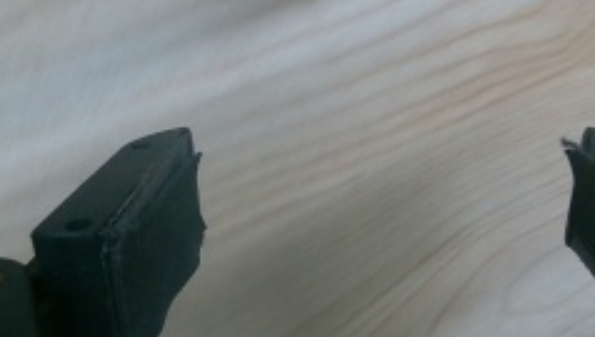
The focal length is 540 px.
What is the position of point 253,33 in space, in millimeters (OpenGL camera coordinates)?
(-10, 33, -136)

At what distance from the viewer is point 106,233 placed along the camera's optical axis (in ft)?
0.23

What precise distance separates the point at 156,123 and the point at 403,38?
0.06 m

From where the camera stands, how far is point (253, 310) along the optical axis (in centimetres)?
12.5

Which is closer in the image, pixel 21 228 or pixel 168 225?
pixel 168 225

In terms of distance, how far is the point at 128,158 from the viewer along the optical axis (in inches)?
3.65

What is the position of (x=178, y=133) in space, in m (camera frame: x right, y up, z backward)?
(-0.021, 0.006, -0.100)

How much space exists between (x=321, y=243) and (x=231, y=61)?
1.95 inches

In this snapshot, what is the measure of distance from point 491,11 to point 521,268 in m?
0.07

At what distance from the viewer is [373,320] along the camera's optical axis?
0.410 ft

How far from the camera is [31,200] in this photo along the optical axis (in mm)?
129

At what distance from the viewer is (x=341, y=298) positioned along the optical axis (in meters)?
0.13

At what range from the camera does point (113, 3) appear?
0.14 metres

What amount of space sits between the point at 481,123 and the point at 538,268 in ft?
0.13

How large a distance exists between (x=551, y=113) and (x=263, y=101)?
0.07m

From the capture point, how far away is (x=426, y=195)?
0.427ft

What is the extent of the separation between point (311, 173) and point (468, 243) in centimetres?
4.2

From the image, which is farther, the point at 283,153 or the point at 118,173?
the point at 283,153

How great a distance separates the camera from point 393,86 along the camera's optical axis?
0.14 meters

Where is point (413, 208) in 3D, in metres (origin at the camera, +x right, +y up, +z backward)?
(0.028, -0.010, -0.130)
